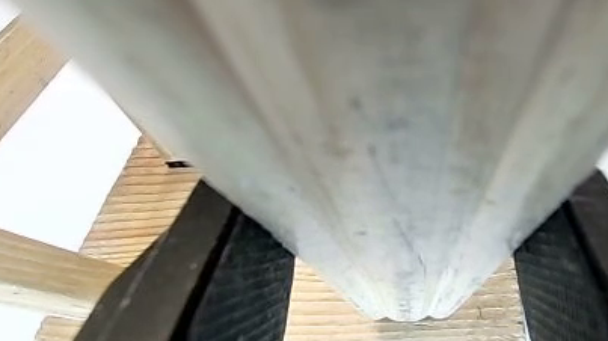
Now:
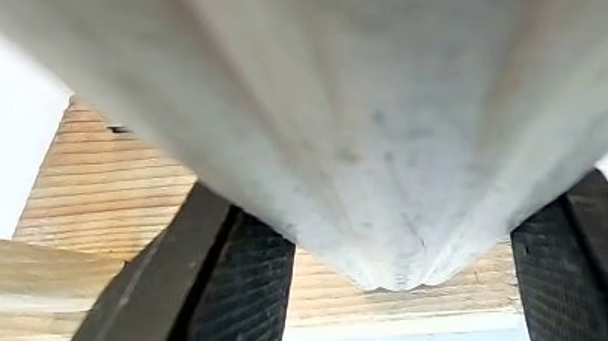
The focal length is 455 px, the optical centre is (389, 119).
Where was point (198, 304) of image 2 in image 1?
on the gripper
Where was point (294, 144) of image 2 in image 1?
moved
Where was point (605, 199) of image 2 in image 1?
on the gripper
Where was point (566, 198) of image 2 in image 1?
on the gripper
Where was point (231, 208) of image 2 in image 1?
on the gripper
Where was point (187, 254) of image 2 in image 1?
on the gripper
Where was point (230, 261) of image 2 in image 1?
on the gripper
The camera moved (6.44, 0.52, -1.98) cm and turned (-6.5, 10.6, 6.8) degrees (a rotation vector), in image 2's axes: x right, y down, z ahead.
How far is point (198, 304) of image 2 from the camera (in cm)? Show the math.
Same point in image 1: it moves with the camera, so can't triangulate
Depth by eye ≈ 5.7 cm
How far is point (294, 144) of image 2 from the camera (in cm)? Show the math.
Same point in image 1: it moved, so can't triangulate
Depth by eye ≈ 5.7 cm
